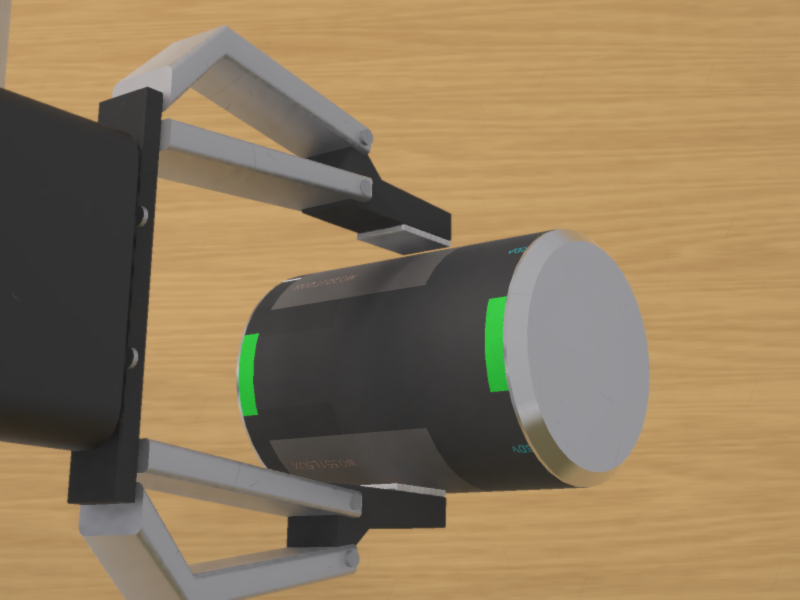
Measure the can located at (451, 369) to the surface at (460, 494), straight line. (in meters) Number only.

1.07

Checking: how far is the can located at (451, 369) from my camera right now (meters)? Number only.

0.37

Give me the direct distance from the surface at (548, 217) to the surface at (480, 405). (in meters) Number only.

1.19

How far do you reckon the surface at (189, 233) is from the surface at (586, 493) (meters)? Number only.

0.52

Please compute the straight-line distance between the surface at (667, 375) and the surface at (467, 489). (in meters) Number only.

1.11

